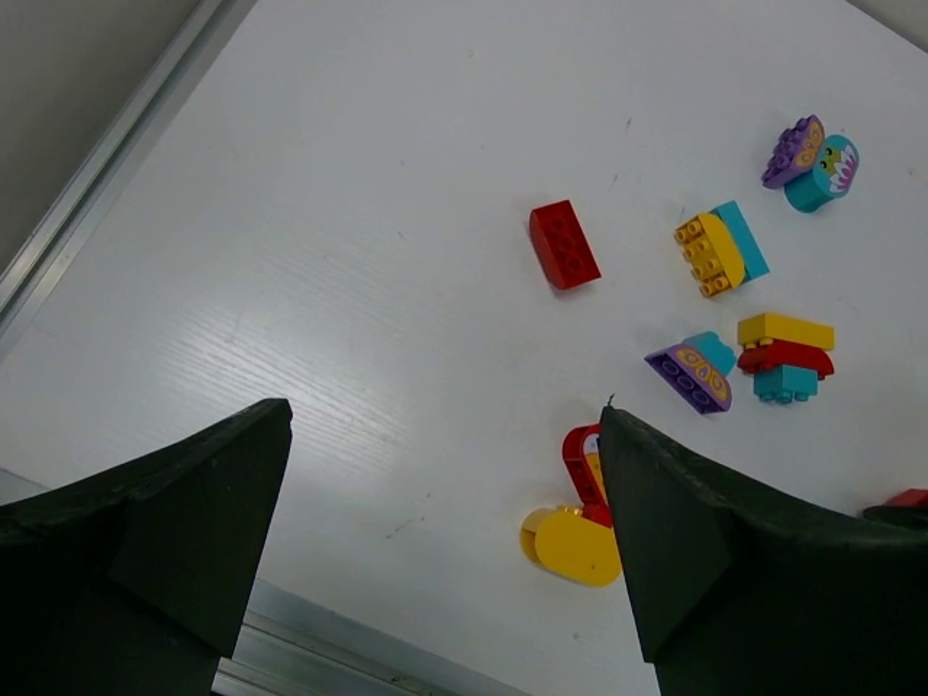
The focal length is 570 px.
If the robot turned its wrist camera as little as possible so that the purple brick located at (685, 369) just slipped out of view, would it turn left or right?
left
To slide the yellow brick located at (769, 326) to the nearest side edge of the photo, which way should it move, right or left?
right
